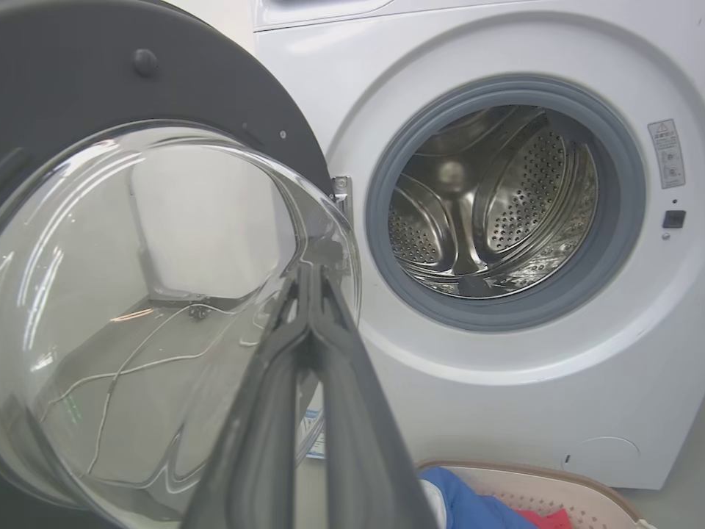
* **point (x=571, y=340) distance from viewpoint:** 21.3 inches
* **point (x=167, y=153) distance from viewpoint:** 9.0 inches
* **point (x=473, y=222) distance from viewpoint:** 34.4 inches
